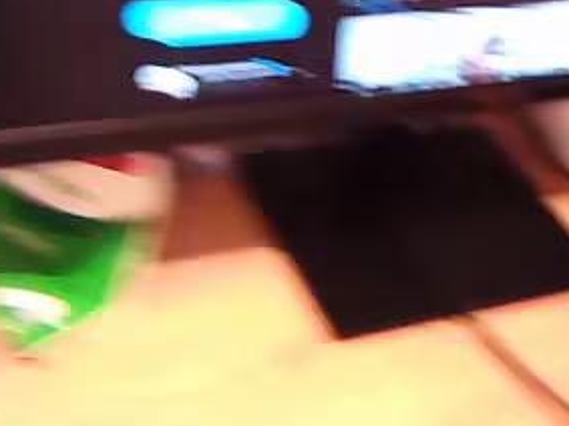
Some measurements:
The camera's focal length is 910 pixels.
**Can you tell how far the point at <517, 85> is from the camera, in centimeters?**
48.1 centimeters

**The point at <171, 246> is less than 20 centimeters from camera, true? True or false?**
false

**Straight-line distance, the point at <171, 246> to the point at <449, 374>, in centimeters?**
17.7 centimeters

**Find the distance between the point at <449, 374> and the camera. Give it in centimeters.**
46.2 centimeters

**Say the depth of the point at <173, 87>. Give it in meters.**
0.408 meters

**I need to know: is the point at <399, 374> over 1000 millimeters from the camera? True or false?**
false

